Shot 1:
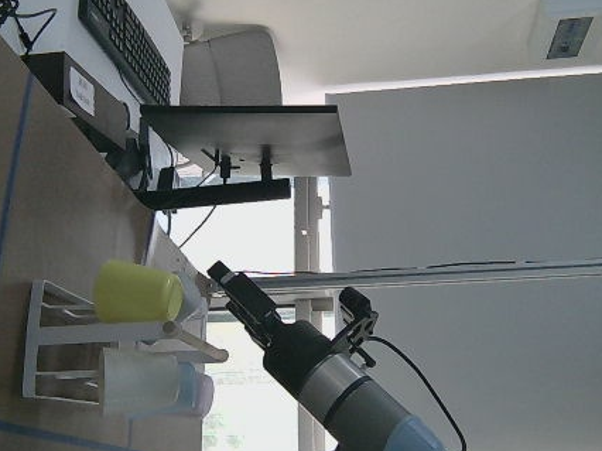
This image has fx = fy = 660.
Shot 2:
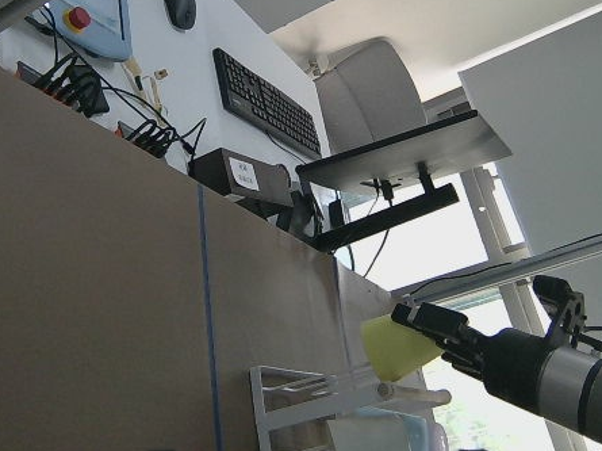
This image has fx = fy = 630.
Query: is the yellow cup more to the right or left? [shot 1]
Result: left
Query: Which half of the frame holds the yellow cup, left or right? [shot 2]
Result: right
